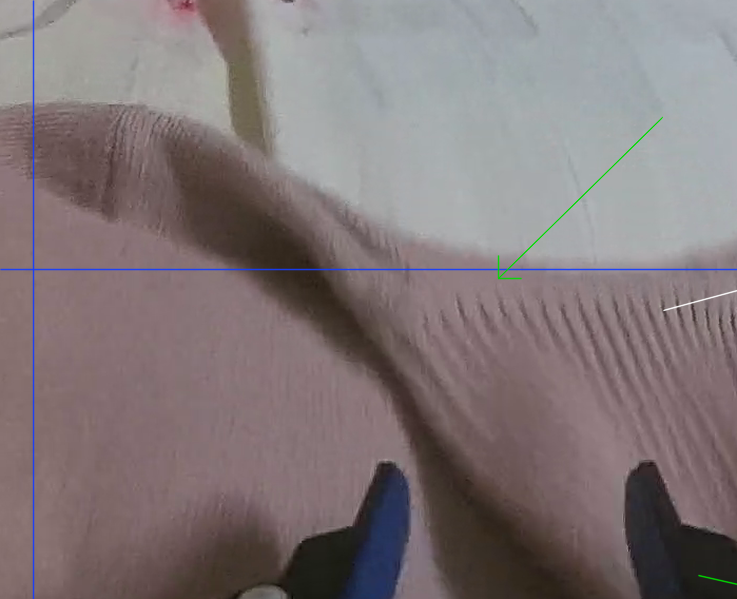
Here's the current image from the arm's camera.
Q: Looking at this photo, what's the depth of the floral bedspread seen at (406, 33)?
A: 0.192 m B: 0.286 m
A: B
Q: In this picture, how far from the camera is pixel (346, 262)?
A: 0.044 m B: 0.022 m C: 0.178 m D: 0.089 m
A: C
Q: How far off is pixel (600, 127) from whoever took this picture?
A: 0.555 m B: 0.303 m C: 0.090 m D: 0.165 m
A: B
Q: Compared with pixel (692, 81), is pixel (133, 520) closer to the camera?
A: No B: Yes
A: B
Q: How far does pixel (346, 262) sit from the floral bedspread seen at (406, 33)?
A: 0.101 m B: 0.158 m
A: B
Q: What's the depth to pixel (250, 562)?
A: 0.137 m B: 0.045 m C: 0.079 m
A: A
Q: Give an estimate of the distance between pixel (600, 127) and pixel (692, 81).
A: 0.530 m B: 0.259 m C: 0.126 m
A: C
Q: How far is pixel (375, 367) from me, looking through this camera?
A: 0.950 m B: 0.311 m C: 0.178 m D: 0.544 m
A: C
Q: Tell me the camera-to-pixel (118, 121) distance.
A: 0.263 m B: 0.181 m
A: B
